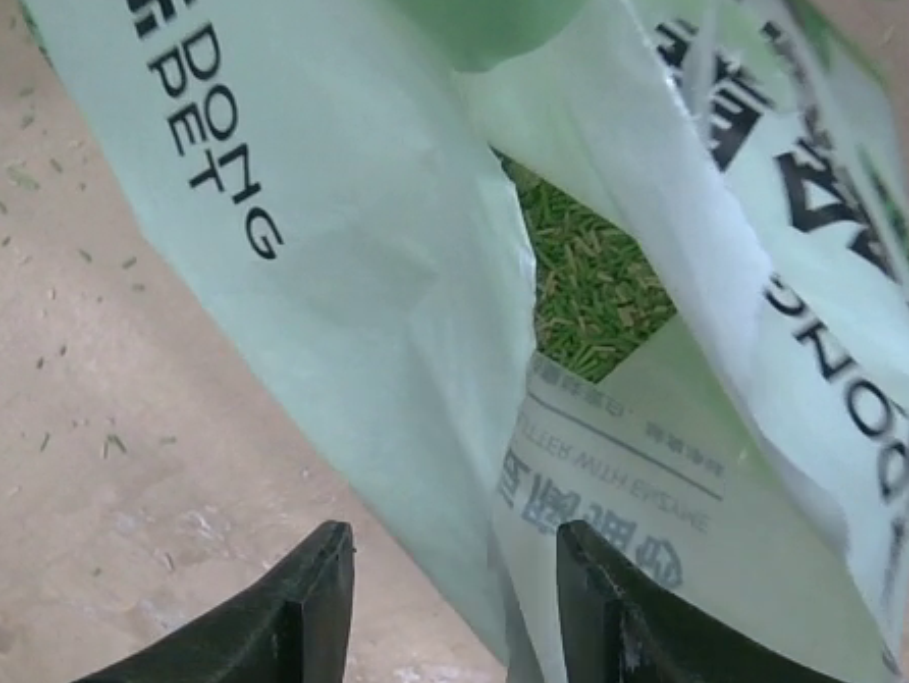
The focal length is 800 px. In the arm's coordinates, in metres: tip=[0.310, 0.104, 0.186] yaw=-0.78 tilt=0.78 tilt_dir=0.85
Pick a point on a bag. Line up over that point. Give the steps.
Bag: pixel (298, 137)
Where the gripper would land: (485, 436)
Offset right in the picture: about -0.019 m
Offset up in the picture: about 0.063 m
Picture right, in the arm's axes = (cos(yaw), sin(yaw)) = (cos(-0.78), sin(-0.78)) = (0.711, -0.703)
Picture up, in the arm's axes = (-sin(yaw), cos(yaw)) = (0.703, 0.711)
Move = offset right * picture right + offset up * picture up = -0.019 * (0.711, -0.703) + 0.063 * (0.703, 0.711) = (0.031, 0.058) m
New position = tip + move = (0.310, 0.104) + (0.031, 0.058) = (0.341, 0.162) m
Distance to move = sqrt(0.031^2 + 0.058^2) = 0.066 m
Lined up before moving (within 0.02 m)? 0.066 >= 0.02, so no
